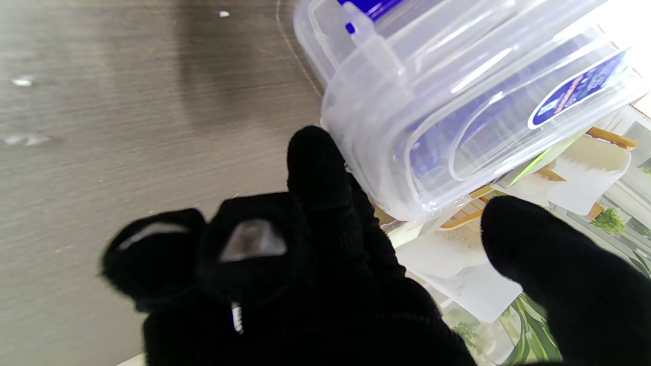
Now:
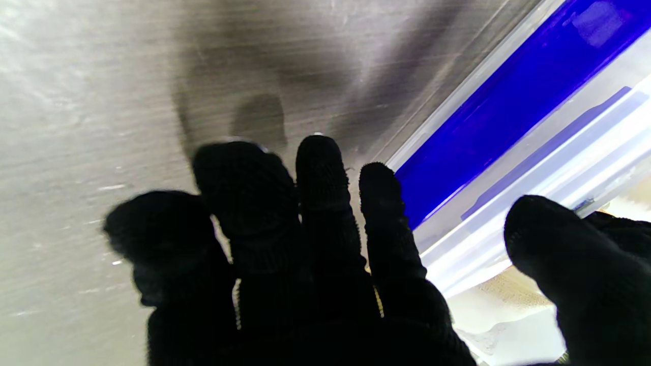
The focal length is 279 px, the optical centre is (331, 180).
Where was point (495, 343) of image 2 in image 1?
[463, 285]
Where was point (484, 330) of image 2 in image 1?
[453, 274]
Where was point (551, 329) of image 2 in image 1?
hidden
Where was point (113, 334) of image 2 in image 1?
[29, 242]
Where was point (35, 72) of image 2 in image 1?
out of view
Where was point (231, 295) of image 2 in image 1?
on the gripper
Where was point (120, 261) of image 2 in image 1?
[28, 80]
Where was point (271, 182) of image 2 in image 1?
on the gripper
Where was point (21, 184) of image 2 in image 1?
out of view
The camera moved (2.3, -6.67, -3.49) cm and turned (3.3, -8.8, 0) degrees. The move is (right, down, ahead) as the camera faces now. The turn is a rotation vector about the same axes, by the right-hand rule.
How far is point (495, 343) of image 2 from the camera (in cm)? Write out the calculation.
In image 1: (463, 285)
Lens distortion: small
With the camera's turn undone = (463, 285) rotated by (-3.3, 8.8, 0) degrees = (524, 315)
Shift in x = 524 - 495 = 29 px
Pixels from centre = 524 - 331 = 193 px
Depth = (focal length * move right - pixels from centre * move ahead) / shift = (279 * 2.3 - 193 * (-3.49)) / 29 = (641.7 - (-673.57)) / 29 = 1315.27 / 29 = 45.4 cm
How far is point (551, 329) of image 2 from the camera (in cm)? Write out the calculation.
In image 1: hidden, so can't triangulate
Depth ≈ 48.7 cm
